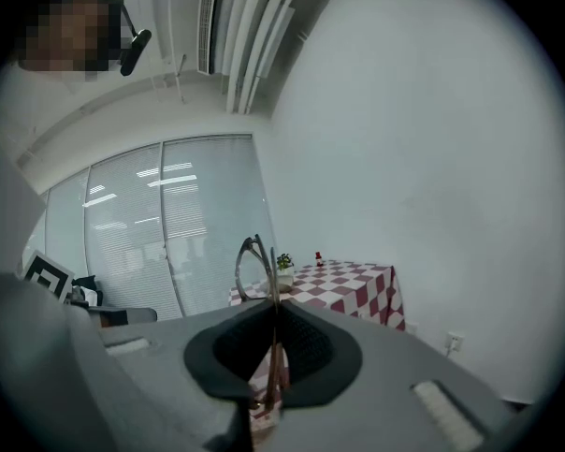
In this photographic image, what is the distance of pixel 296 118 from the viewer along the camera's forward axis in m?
1.175

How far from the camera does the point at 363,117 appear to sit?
61.9 cm

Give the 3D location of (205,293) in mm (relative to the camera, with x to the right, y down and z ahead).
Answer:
(-743, 648, 1172)

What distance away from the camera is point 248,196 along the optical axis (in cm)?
146.9

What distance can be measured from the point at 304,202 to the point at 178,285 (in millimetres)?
1449

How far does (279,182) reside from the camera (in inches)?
62.93

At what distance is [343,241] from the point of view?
3.062 ft

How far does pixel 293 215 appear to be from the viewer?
1.534 metres

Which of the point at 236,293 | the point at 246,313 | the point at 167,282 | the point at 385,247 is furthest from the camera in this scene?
the point at 167,282

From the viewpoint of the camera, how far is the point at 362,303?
0.506 metres

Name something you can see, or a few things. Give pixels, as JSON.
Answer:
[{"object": "glasses", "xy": [254, 265]}]

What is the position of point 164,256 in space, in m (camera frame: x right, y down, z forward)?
(-1.117, 0.285, 1.074)

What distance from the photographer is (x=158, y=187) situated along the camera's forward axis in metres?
1.131

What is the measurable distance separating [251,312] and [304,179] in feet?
4.197

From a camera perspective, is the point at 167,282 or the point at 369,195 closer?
the point at 369,195

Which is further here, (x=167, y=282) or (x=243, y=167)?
(x=243, y=167)

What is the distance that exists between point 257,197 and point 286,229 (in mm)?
469

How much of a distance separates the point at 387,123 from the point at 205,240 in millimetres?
1592
